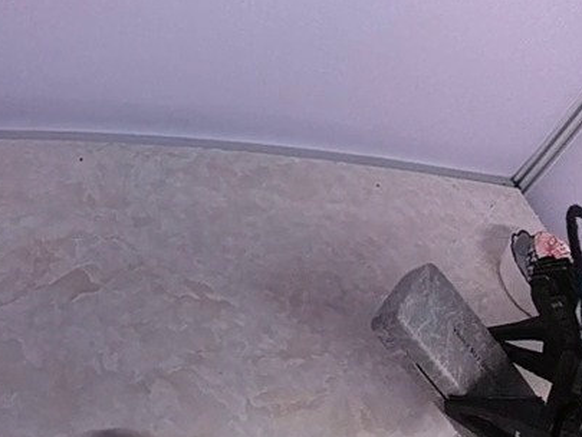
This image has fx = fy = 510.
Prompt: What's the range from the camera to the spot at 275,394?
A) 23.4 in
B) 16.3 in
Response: B) 16.3 in

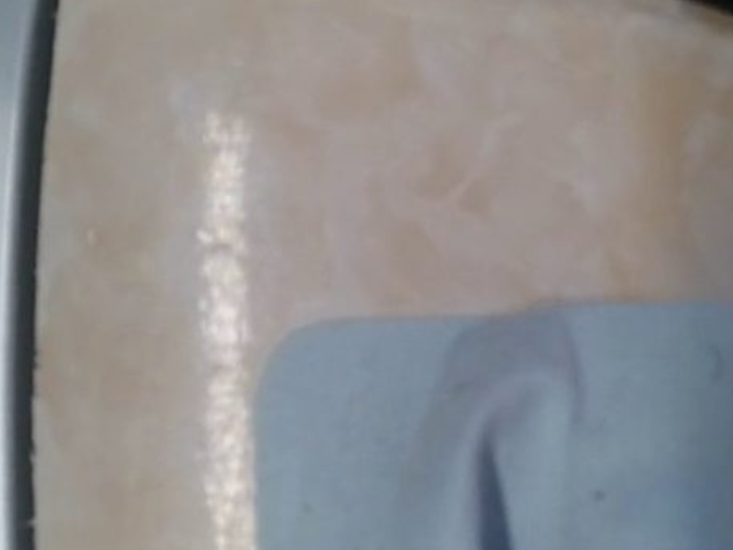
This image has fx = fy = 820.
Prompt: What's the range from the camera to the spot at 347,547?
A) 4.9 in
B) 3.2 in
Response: A) 4.9 in

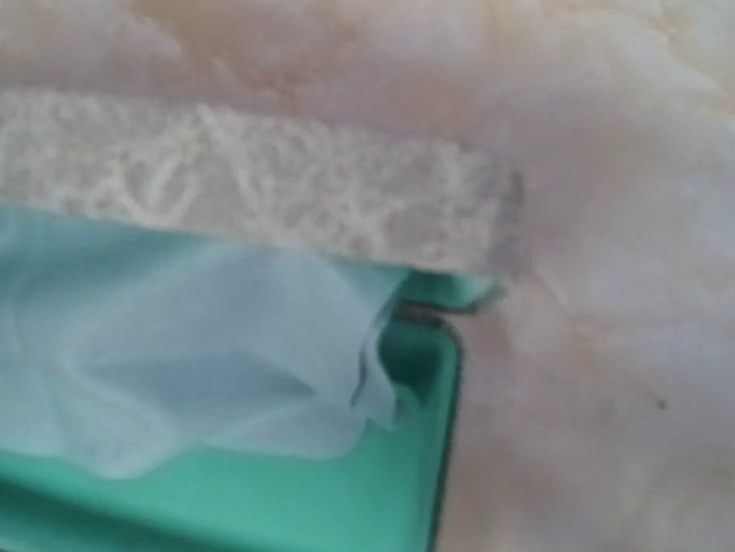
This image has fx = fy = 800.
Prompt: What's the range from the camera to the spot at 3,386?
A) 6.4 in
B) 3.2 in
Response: A) 6.4 in

